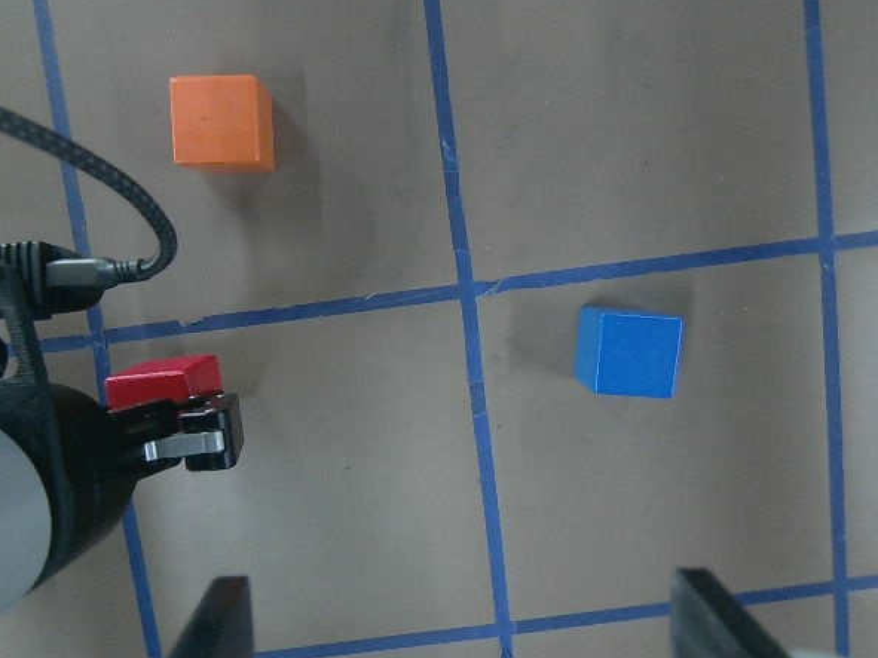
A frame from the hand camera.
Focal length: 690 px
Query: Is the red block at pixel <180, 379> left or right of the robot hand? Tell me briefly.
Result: left
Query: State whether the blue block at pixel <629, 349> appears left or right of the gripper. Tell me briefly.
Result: That's right.
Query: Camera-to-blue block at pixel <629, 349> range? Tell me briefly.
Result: Maybe 15.9 in.
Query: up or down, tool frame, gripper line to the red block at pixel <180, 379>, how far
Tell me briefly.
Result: You need 0.4 in up.
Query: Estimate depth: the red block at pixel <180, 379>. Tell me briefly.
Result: Around 15.2 in.
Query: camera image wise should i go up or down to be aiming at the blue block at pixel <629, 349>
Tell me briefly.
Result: Up, in the camera frame.
